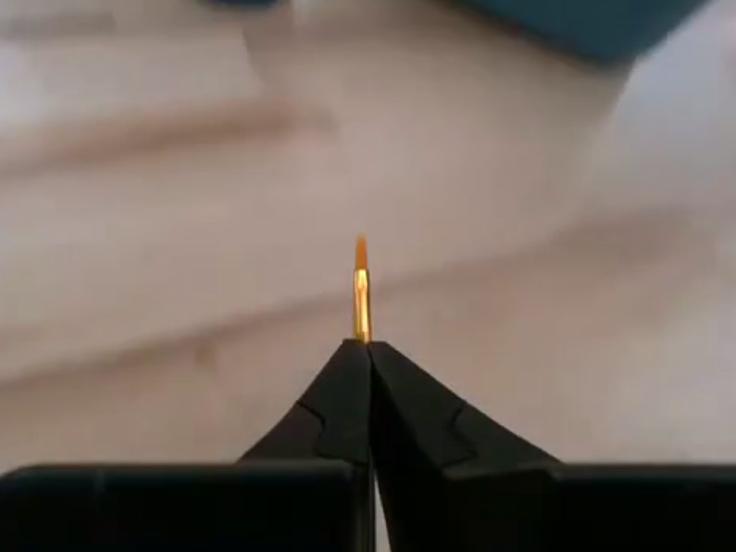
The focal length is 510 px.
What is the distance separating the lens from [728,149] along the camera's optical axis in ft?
0.837

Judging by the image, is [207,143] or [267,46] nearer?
[207,143]

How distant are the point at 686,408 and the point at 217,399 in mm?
157

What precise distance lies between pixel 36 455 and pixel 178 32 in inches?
6.60

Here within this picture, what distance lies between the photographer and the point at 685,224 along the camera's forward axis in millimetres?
224

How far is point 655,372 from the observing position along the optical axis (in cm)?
18.6

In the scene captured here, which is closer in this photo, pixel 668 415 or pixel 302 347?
pixel 302 347

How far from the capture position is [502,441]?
6.5 cm

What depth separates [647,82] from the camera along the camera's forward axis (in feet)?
0.868

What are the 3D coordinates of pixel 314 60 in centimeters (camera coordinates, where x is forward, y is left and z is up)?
(21.4, 2.3, 9.2)

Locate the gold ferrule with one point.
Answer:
(363, 313)

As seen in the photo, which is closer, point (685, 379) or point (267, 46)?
point (685, 379)

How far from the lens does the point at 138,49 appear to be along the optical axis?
193 millimetres

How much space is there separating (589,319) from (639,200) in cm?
6.8

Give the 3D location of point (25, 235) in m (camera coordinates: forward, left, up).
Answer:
(0.148, 0.107, 0.013)

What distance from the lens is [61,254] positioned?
0.148 m

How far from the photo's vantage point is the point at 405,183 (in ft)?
0.642

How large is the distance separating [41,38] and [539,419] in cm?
22.7
